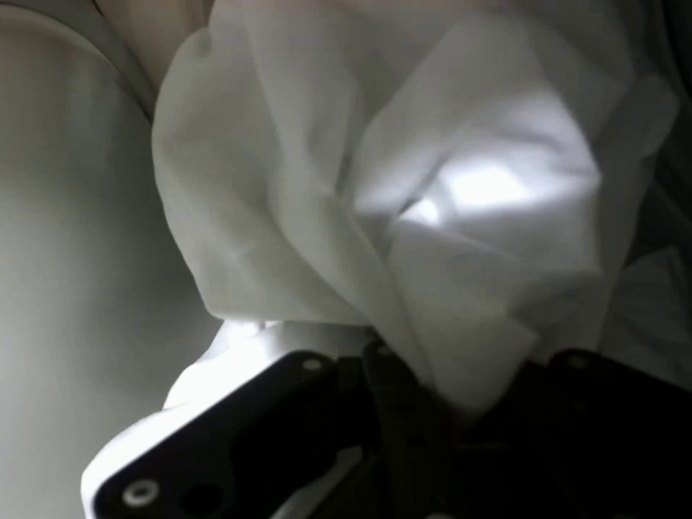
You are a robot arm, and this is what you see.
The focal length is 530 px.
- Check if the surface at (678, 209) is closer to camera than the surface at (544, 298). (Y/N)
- N
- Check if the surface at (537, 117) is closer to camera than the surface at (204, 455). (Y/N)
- N
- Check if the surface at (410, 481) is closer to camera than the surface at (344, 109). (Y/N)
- Y
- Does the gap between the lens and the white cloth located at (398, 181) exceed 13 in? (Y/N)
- N
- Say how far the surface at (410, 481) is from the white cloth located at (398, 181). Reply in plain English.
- Just about 3.1 in.
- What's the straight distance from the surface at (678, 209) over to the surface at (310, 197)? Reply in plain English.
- Around 26.3 in, point to point.
